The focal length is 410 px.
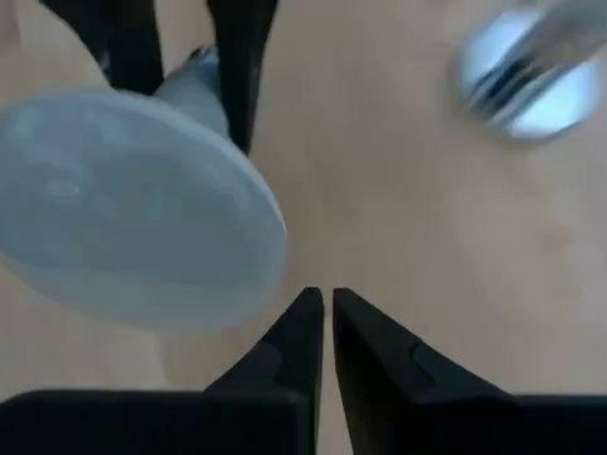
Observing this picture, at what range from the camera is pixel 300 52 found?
0.317 metres

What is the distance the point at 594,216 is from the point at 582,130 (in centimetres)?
6.7

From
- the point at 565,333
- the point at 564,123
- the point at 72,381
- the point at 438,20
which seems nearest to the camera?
the point at 72,381

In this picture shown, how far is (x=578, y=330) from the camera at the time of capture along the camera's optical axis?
0.923 feet

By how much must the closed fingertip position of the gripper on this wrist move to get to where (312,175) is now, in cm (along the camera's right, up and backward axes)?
(0.1, 5.6, -18.5)

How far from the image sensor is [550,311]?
283mm

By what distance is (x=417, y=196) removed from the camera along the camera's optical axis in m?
0.296

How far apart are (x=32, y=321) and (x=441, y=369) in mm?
282

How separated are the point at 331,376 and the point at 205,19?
28.1cm

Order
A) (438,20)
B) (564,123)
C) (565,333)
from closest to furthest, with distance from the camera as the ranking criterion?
1. (565,333)
2. (564,123)
3. (438,20)

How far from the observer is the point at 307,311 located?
0.284 feet

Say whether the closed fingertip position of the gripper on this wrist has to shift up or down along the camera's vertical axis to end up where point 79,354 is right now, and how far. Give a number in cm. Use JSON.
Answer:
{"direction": "down", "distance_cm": 6.3}

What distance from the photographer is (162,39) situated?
0.313m

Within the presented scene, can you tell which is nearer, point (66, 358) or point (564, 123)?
point (66, 358)

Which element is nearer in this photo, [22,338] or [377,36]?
[22,338]

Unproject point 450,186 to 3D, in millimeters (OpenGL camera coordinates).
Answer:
(105, 29, -299)

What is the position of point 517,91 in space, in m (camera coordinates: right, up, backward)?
(0.154, 0.098, -0.301)

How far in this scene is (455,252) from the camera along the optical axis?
28.8cm

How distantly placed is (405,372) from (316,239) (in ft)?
0.728

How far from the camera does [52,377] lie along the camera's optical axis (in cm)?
25.3

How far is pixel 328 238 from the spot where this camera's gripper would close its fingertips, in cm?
17.6

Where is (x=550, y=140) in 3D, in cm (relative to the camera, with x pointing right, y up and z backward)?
(18.4, 6.5, -31.3)

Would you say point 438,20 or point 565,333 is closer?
point 565,333

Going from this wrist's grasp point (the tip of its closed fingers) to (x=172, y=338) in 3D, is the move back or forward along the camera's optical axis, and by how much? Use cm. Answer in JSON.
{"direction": "forward", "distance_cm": 15.4}

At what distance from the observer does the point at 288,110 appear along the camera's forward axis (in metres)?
0.305

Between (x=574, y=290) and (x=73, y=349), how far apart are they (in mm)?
338

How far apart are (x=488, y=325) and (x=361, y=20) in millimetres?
247
